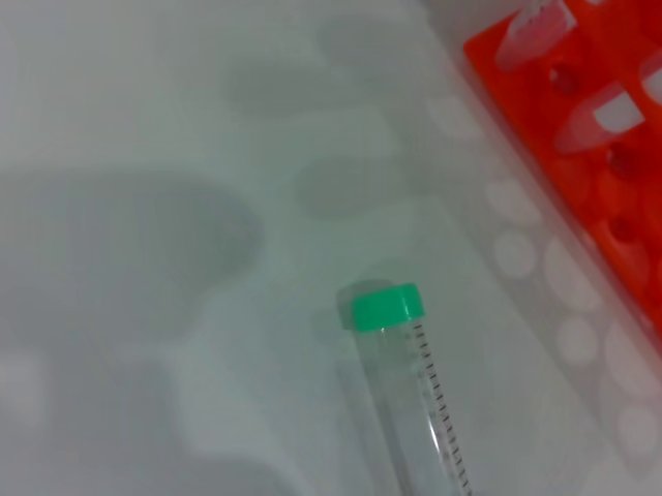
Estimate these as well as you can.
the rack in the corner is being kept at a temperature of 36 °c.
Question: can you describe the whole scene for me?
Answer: a clear tube with a green cap and dark graduation marks lies on a pale, greyish surface near the bottom of the view. a red rack with holes and a few tubes in it sits in the top right corner. soft shadows fall across the surface, including a dotted one next to the rack.

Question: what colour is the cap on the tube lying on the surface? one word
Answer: green

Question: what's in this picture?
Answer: a clear plastic tube with a green screw cap lies on a pale surface, with part of a red rack holding more tubes in the top right corner.

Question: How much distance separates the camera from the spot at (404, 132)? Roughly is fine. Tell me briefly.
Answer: The depth at the spot at (404, 132) is 21 cm.

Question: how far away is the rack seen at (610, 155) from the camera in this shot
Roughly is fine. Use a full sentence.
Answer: The estimated depth of the rack seen at (610, 155) from the camera is 22 cm.

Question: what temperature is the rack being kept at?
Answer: the rack is being kept at 36 °c.

